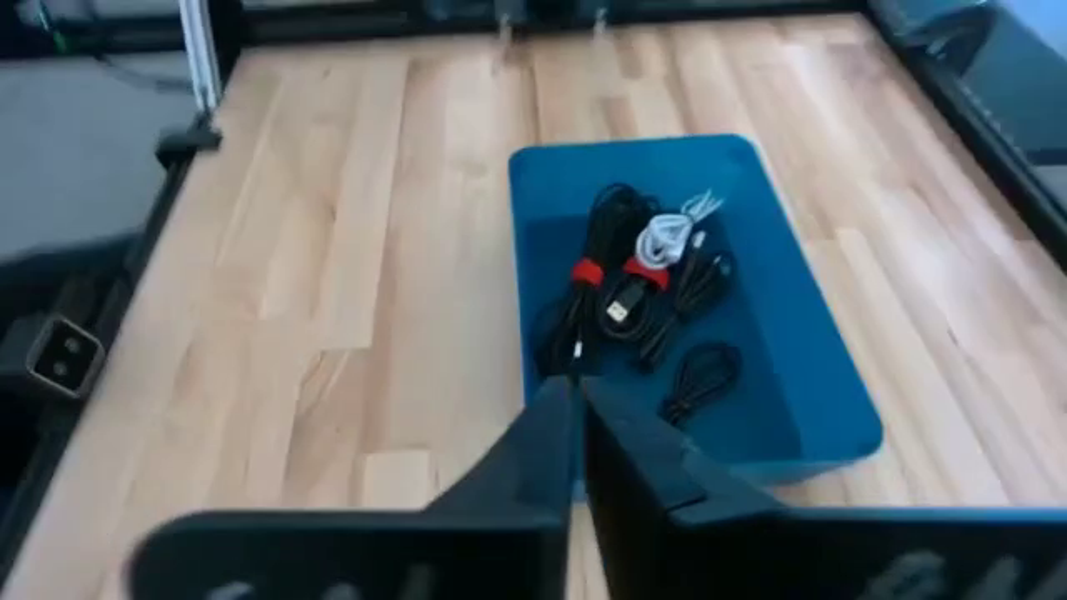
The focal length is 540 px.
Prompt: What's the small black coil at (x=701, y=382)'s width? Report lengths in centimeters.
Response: 3.4 centimeters

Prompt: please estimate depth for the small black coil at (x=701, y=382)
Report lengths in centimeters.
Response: 37.1 centimeters

